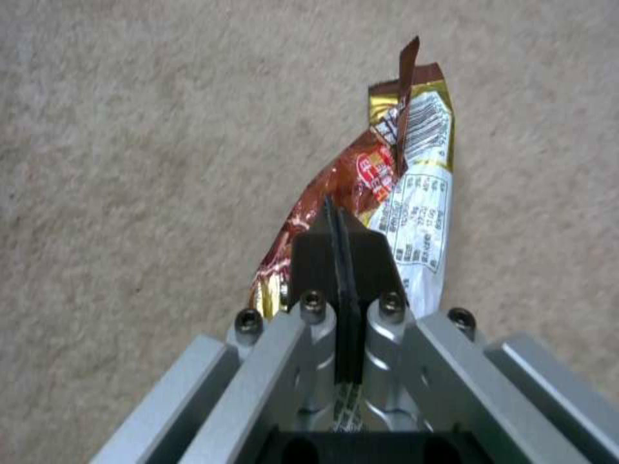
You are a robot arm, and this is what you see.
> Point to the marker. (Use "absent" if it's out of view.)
absent
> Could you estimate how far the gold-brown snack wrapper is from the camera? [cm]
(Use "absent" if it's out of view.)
15.1 centimeters
